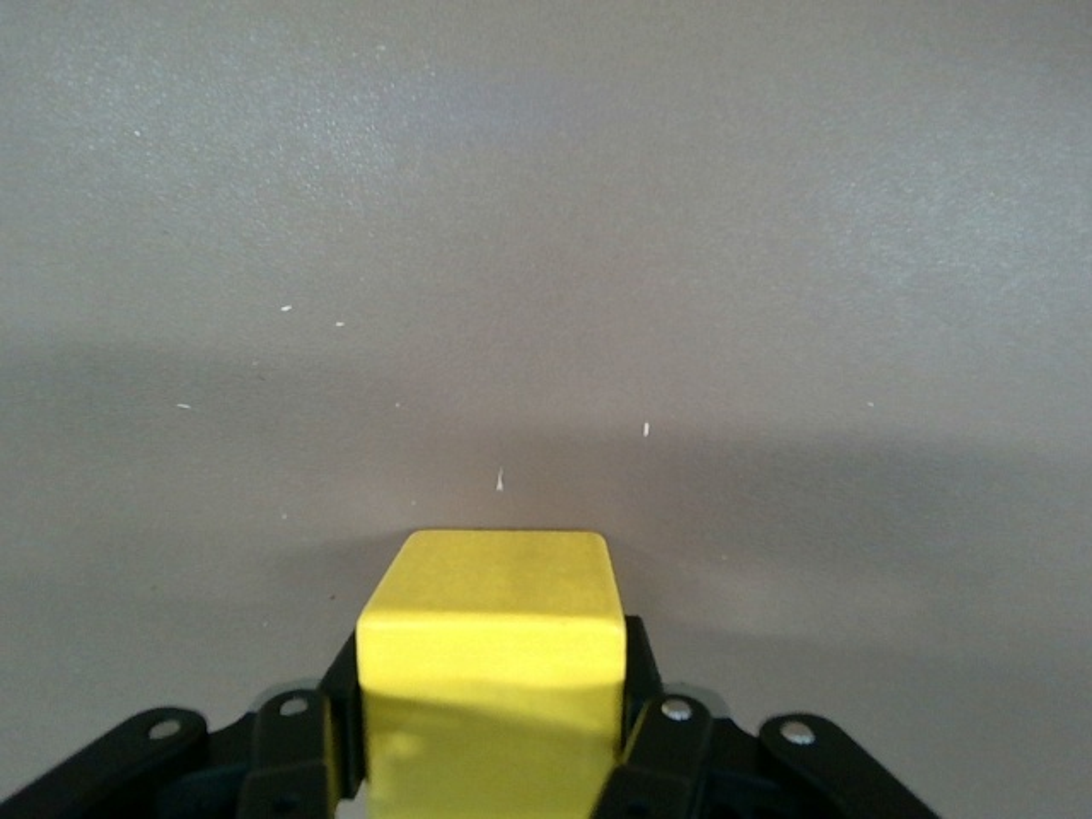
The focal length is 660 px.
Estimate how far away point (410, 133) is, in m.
0.146
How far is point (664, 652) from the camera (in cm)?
16.8
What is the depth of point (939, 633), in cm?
16.7
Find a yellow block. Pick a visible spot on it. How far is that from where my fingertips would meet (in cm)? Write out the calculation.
Where the fingertips would meet: pixel (506, 652), depth: about 16.4 cm
Yellow block: pixel (490, 632), depth: about 11.6 cm
Forward = object depth - fingertip depth = 11.6 - 16.4 = -4.8 cm
Right of the fingertips: about 0.0 cm
Down from the fingertips: about -2.1 cm
Total distance = sqrt(forward^2 + right^2 + down^2) = sqrt((-4.8)^2 + 0.0^2 + (-2.1)^2) = 5.2 cm
